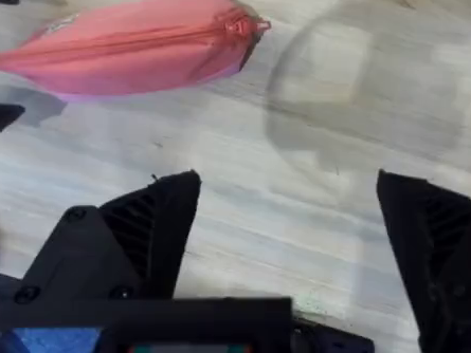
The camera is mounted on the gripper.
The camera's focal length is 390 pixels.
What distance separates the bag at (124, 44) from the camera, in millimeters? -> 322
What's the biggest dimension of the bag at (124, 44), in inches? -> 9.4
